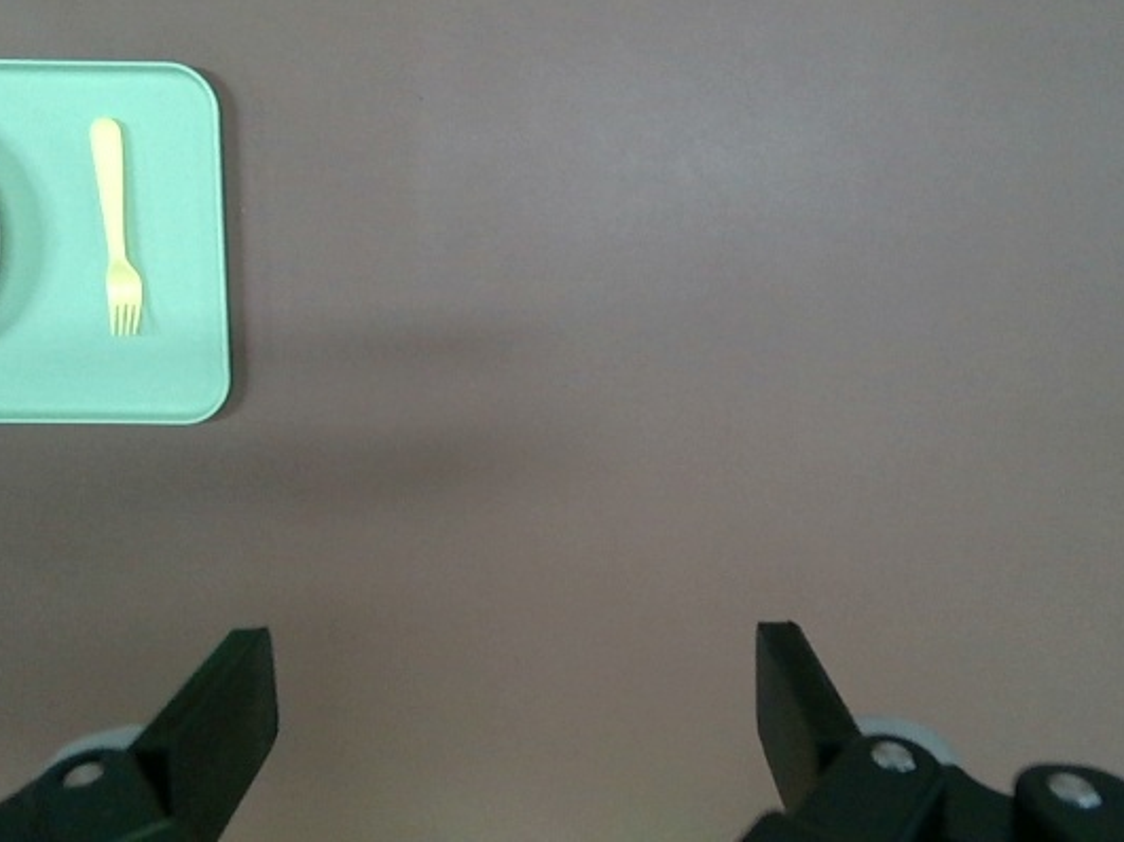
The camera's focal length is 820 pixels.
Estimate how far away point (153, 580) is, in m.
0.645
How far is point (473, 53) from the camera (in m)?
0.595
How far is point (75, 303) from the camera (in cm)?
61.1
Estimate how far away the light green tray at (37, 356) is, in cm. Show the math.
Real span ≈ 26.6 cm
Opposite edges: (59, 62), (59, 419)
Span in the image = 419 - 62 = 357 px
Distance from the camera = focal length * real span / span in the image = 820 * 26.6 / 357 = 61.1 cm
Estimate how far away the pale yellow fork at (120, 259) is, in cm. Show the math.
Real span ≈ 15.8 cm
Opposite edges: (107, 120), (128, 335)
Span in the image = sqrt((128 - 107)^2 + (335 - 120)^2) = 216 px
Distance from the camera = focal length * real span / span in the image = 820 * 15.8 / 216 = 60.0 cm
